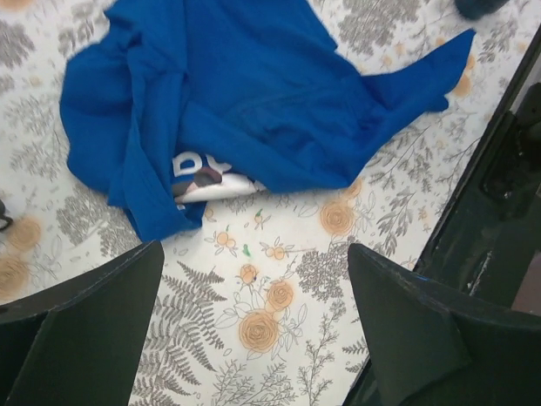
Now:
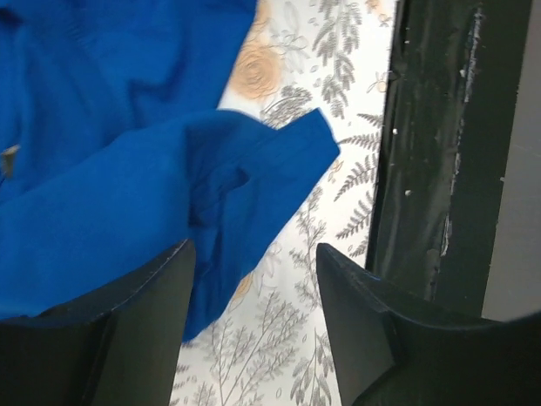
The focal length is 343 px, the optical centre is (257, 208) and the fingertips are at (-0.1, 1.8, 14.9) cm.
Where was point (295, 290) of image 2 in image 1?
[297, 371]
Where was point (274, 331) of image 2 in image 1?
[269, 394]
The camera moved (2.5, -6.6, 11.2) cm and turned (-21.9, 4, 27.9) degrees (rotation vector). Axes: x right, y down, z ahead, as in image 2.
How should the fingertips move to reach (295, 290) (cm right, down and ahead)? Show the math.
Same point in image 1: (297, 371)
Lens distortion: small
Corrected for the turn = (297, 371) rotated by (21.9, -4, -27.9) degrees = (306, 205)
Disparity in y = 205 - 290 = -85 px
Pixels from centre = 205 - 208 = -3 px
Depth = (focal length · move down - pixels from centre · move ahead) / disparity = (343 · (-6.6) - (-3) · 11.2) / (-85) = (-2263.8 - (-33.6)) / (-85) = -2230.2 / (-85) = 26.2 cm
Right of the camera = (x - centre x) · depth / focal length = (295 - 257) · 26.2 / 343 = 2.9 cm
Down from the camera = (y - centre y) · depth / focal length = (290 - 208) · 26.2 / 343 = 6.3 cm
From the fingertips = (right, down, depth) - fingertips = (2.9, 6.3, 26.2) - (-0.1, 1.8, 14.9) = (3.0, 4.5, 11.3) cm
Would closing now pinch that exact spot? no
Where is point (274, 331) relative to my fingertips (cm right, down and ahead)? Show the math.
Same point in image 1: (269, 394)
Lens distortion: small
Corrected for the turn = (269, 394) rotated by (21.9, -4, -27.9) degrees = (292, 233)
Disparity in y = 233 - 331 = -98 px
Pixels from centre = 233 - 208 = 25 px
Depth = (focal length · move down - pixels from centre · move ahead) / disparity = (343 · (-6.6) - 25 · 11.2) / (-98) = (-2263.8 - 280) / (-98) = -2543.8 / (-98) = 26.0 cm
Right of the camera = (x - centre x) · depth / focal length = (274 - 257) · 26.0 / 343 = 1.3 cm
Down from the camera = (y - centre y) · depth / focal length = (331 - 208) · 26.0 / 343 = 9.3 cm
From the fingertips = (right, down, depth) - fingertips = (1.3, 9.3, 26.0) - (-0.1, 1.8, 14.9) = (1.4, 7.5, 11.1) cm
Would closing now pinch that exact spot? no
